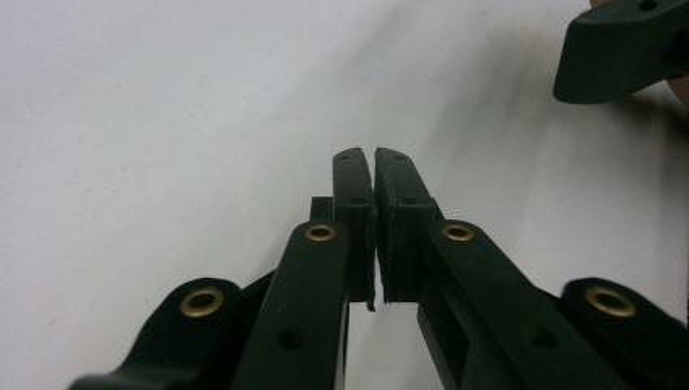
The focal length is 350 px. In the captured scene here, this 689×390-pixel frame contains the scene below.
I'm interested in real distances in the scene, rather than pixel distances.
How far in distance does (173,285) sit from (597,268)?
17.6cm

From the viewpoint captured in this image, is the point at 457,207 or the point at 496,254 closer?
the point at 496,254

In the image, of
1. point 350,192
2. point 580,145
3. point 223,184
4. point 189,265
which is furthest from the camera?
point 580,145

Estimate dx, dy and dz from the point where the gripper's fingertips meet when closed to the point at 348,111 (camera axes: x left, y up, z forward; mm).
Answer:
(3, 41, 84)

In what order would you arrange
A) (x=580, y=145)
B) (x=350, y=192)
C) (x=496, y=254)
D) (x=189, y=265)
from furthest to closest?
(x=580, y=145), (x=189, y=265), (x=350, y=192), (x=496, y=254)

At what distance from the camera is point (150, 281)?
5.49 inches

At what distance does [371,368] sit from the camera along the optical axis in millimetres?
127

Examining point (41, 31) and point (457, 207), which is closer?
point (457, 207)

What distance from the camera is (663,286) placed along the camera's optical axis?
14.7 centimetres

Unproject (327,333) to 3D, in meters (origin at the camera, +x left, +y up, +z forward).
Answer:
(0.003, -0.021, 0.053)

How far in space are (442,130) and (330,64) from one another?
0.08 m

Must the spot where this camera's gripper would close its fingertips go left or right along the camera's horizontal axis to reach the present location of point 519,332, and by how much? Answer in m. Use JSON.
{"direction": "right", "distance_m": 0.022}

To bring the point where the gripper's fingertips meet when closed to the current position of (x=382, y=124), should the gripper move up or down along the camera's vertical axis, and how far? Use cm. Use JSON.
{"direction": "up", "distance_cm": 3.3}

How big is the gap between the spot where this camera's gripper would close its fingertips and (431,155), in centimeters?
8.2

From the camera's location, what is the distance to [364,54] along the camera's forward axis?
0.22 m

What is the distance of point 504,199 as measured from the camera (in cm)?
16.7

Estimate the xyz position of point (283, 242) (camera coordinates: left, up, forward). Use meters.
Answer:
(0.026, -0.020, 0.151)

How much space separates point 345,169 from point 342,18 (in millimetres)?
173

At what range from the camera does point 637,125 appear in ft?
0.64

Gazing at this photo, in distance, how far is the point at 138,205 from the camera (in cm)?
15.7

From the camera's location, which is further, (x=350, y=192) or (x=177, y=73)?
(x=177, y=73)

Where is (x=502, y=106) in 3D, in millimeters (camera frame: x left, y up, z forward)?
(-89, 50, 198)

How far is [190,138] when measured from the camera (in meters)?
0.18

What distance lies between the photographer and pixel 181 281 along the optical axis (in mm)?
140

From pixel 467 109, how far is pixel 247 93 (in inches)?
4.81

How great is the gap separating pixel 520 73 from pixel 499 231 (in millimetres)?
112

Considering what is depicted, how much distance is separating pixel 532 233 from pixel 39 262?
0.21m
